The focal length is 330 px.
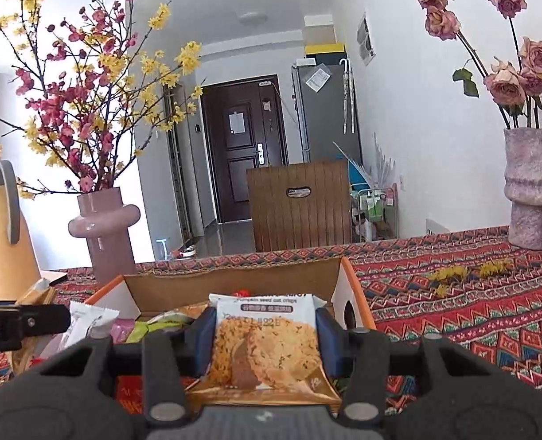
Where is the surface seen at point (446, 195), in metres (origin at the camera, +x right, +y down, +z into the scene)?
(0.744, -0.113, 1.255)

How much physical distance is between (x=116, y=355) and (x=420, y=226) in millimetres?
1736

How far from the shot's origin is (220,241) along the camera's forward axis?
3921 millimetres

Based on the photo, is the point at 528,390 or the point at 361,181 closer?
the point at 528,390

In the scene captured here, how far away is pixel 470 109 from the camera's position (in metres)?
0.943

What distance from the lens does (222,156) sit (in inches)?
190.72

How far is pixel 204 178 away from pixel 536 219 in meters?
4.319

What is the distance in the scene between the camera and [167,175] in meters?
3.430

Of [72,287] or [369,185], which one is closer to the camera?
[72,287]

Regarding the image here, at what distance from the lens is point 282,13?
3.358 metres

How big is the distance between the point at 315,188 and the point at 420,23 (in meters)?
0.900

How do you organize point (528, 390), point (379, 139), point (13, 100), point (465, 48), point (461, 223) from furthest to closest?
point (13, 100) → point (379, 139) → point (461, 223) → point (465, 48) → point (528, 390)

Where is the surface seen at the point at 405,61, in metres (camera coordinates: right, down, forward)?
(0.691, -0.821, 1.458)

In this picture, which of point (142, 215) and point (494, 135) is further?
point (142, 215)

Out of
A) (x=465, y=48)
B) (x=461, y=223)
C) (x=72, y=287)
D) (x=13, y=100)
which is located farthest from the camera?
(x=13, y=100)

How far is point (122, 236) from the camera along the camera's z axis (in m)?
0.582

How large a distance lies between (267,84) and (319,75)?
1.834 meters

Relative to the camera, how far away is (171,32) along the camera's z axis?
362.9 centimetres

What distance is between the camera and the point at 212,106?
464.6 centimetres

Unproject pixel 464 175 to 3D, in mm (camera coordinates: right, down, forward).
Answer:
(722, -175, 1073)

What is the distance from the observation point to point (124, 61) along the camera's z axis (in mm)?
494

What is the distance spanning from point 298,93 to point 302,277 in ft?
9.493

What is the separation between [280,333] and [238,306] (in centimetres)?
1.9
